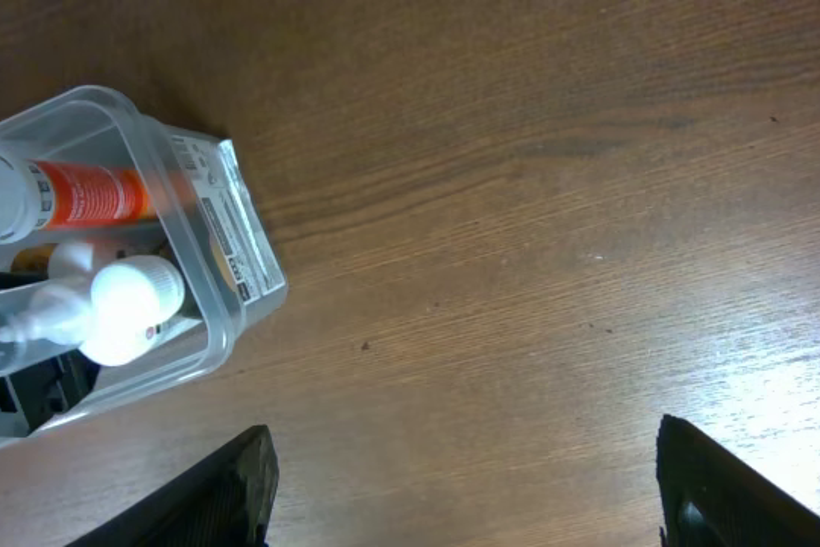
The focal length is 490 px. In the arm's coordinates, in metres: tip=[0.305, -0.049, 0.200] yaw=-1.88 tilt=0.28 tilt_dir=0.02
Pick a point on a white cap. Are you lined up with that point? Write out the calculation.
White cap: pixel (138, 286)
Spot straight below the gripper: (480, 273)
Error right in the image ≈ -0.138 m
Error up in the image ≈ 0.011 m (as if seen from straight overhead; perspective puts the point's pixel below the landing spot)
Image right, in the arm's axes = (cos(yaw), sin(yaw)) = (cos(-1.88), sin(-1.88)) = (-0.304, -0.953)
Image up, in the arm's axes = (-sin(yaw), cos(yaw)) = (0.953, -0.304)
Move = error right · image right + error up · image up = -0.138 · (-0.304, -0.953) + 0.011 · (0.953, -0.304) = (0.052, 0.128) m
New position = tip + move = (0.305, -0.049) + (0.052, 0.128) = (0.357, 0.079) m
Distance to move = √(0.052² + 0.128²) = 0.138 m
Lined up (within 0.02 m)? 0.138 ≥ 0.02, so no
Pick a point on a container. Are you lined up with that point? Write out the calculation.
Container: pixel (88, 129)
Spot straight below the gripper: (480, 273)
Error right in the image ≈ -0.175 m
Error up in the image ≈ 0.077 m
Image right, in the arm's axes = (cos(yaw), sin(yaw)) = (cos(-1.88), sin(-1.88)) = (-0.304, -0.953)
Image up, in the arm's axes = (-sin(yaw), cos(yaw)) = (0.953, -0.304)
Move = error right · image right + error up · image up = -0.175 · (-0.304, -0.953) + 0.077 · (0.953, -0.304) = (0.127, 0.143) m
New position = tip + move = (0.305, -0.049) + (0.127, 0.143) = (0.432, 0.094) m
Distance to move = √(0.127² + 0.143²) = 0.191 m
Lined up (within 0.02 m)? 0.191 ≥ 0.02, so no
